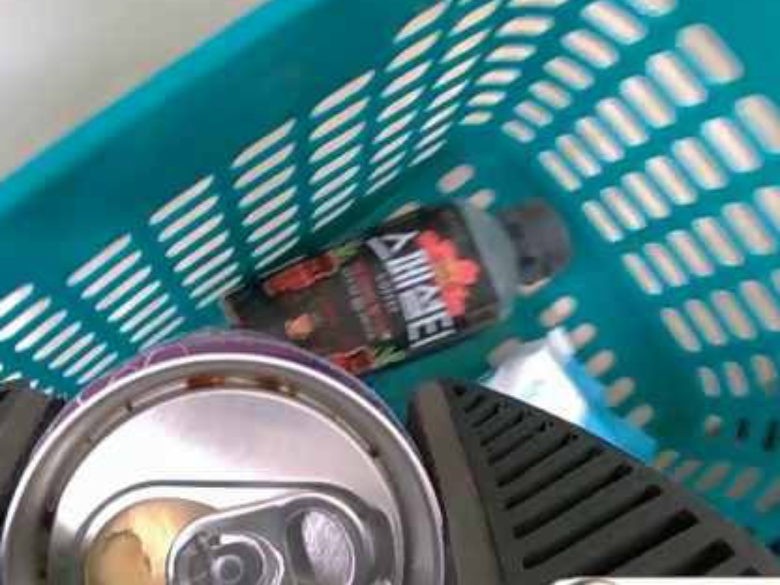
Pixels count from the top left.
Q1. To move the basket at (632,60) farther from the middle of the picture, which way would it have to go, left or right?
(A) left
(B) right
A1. (B) right

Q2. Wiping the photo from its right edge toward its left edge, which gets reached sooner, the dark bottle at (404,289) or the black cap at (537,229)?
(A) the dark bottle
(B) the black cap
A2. (B) the black cap

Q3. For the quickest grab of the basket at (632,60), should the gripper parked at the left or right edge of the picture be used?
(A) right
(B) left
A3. (A) right

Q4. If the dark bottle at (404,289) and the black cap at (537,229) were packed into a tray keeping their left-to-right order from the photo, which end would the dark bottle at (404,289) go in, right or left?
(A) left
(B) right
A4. (A) left

